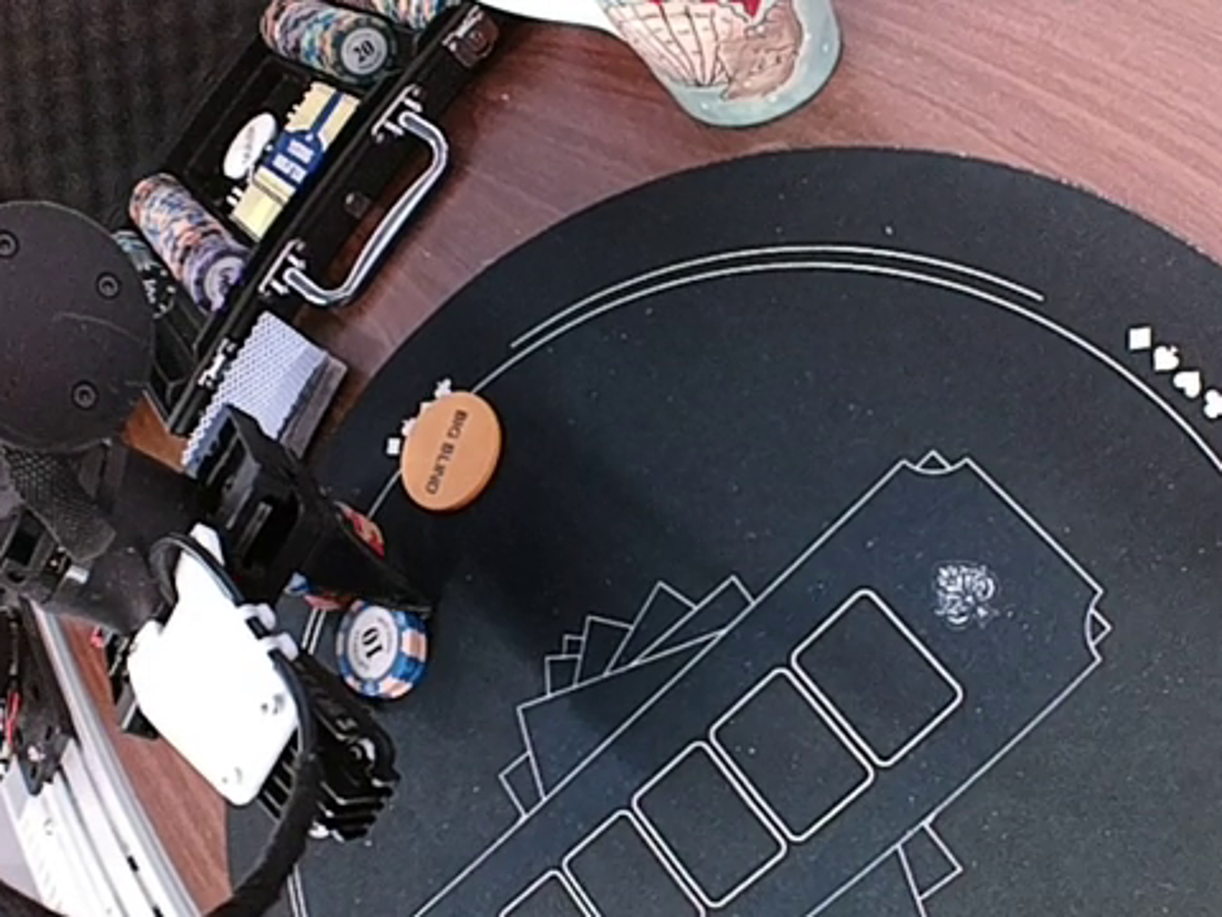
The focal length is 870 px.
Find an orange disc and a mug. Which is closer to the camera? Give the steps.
Orange disc: at (456, 441), depth: about 32.5 cm
Mug: at (721, 1), depth: about 25.2 cm
Comparison: 25.2 < 32.5
Closer: mug
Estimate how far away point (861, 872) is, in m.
0.242
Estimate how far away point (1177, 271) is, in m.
0.249
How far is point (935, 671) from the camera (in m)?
0.249
